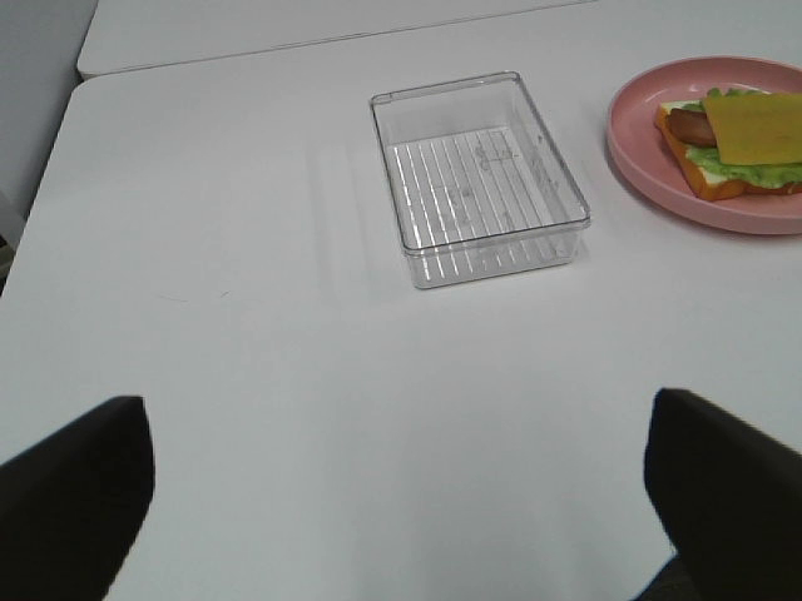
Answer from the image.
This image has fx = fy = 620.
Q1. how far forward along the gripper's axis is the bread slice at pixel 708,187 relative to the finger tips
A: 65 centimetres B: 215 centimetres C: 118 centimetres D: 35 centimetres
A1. D

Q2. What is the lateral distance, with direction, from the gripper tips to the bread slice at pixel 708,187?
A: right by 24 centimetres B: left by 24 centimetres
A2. A

